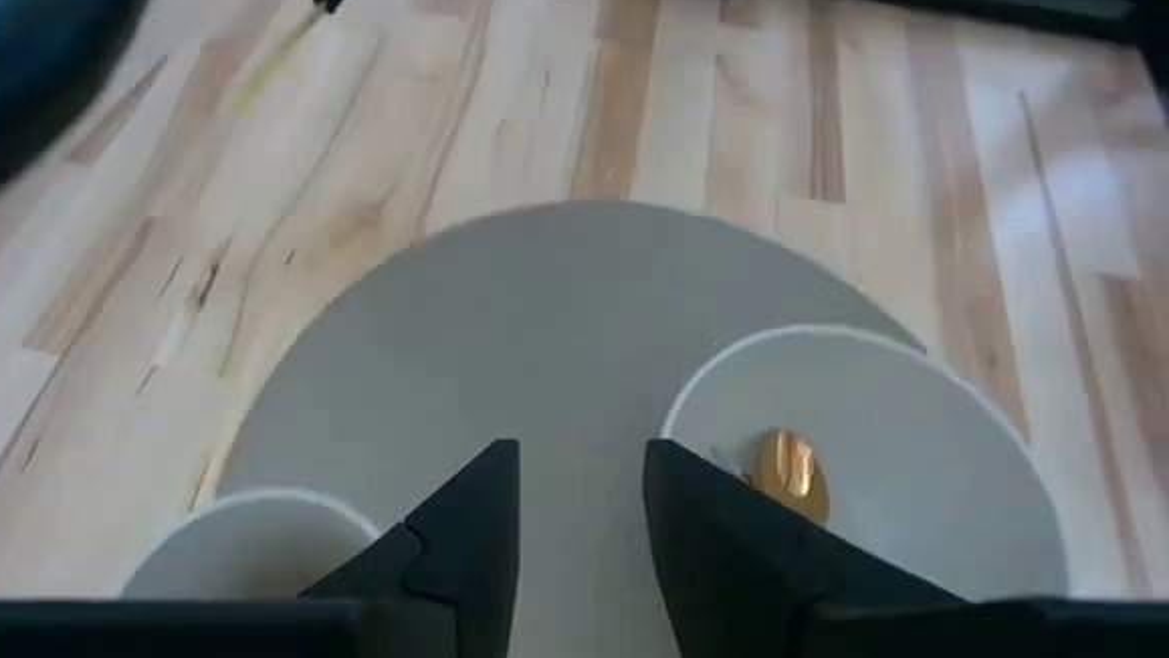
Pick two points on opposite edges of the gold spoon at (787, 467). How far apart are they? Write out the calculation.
Real size ≈ 4.0 cm
Opposite edges: (755, 447), (829, 493)
Apparent size = √((829 - 755)² + (493 - 447)²) = 87 px
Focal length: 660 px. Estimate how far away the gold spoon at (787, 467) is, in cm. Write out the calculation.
Distance from the camera = focal length · real size / apparent size = 660 · 4.0 / 87 = 30.3 cm
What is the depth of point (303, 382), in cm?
32.1
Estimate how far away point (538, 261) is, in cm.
36.3
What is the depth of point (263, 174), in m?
0.384
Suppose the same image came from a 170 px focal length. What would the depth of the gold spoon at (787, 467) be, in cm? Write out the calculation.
Distance from the camera = focal length · real size / apparent size = 170 · 4.0 / 87 = 7.8 cm
